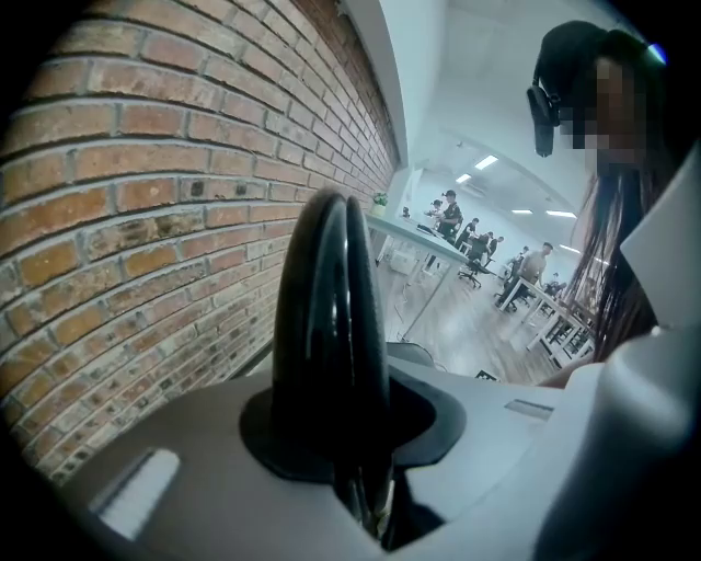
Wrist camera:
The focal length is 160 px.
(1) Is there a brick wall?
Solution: Yes, a brick wall runs along the left side.
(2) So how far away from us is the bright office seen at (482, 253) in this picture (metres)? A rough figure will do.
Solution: 3.4 m
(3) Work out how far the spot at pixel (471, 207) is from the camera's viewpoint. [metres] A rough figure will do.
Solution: 4.1 m
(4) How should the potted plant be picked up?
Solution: Hold the pot, not the leaves.
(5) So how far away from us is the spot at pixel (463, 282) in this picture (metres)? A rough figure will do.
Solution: 3.5 m
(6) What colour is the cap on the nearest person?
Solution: The nearest person's cap is black.
